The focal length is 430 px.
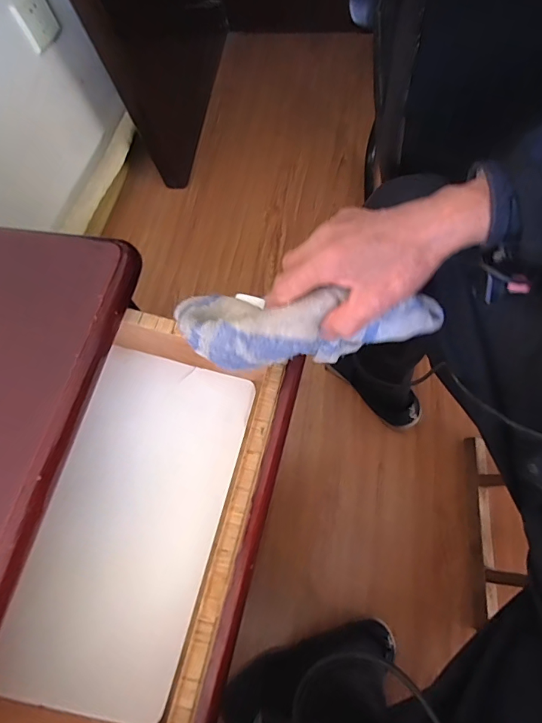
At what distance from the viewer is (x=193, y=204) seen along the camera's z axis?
1.135 m

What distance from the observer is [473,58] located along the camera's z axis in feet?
1.177

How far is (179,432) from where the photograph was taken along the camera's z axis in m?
0.482

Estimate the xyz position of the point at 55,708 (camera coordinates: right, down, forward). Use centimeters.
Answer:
(-16.4, 26.7, 37.8)

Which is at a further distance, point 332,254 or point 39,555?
point 39,555

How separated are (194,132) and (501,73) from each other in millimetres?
979

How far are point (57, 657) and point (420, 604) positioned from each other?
1.856 feet

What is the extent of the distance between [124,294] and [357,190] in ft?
2.837

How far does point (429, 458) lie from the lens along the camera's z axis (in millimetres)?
815

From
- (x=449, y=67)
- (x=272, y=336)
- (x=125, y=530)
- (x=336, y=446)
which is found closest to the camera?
(x=272, y=336)

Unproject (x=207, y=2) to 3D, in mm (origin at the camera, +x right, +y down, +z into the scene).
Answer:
(-184, -1069, 1232)

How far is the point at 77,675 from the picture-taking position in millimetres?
393

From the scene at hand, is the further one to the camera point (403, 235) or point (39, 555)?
point (39, 555)

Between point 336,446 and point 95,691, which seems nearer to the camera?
point 95,691

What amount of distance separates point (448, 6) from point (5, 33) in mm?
871

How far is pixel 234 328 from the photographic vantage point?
1.112 ft

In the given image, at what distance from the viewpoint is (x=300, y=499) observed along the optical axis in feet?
2.678

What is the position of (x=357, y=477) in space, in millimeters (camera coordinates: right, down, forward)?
(167, 216, 829)

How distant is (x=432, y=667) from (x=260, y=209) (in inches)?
39.39

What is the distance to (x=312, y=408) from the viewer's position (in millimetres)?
867

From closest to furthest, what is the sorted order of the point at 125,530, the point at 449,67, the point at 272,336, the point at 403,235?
1. the point at 403,235
2. the point at 272,336
3. the point at 449,67
4. the point at 125,530

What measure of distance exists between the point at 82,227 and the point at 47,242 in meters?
0.711

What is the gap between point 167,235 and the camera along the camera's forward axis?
3.577ft
